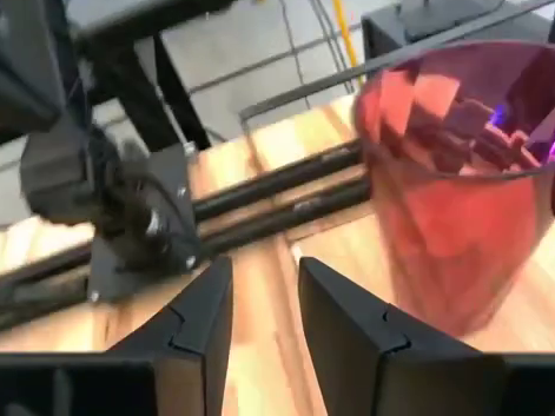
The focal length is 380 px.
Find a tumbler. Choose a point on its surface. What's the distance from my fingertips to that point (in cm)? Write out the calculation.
Where the fingertips would meet: at (272, 271), depth: about 10.9 cm
Tumbler: at (482, 117), depth: about 18.3 cm
Forward = object depth - fingertip depth = 18.3 - 10.9 = 7.4 cm
Right of the fingertips: about 10.8 cm
Down from the fingertips: about -6.1 cm
Distance = sqrt(forward^2 + right^2 + down^2) = sqrt(7.4^2 + 10.8^2 + (-6.1)^2) = 14.4 cm
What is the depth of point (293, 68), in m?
2.149
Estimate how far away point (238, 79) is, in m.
2.272
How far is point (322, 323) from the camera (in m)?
0.087
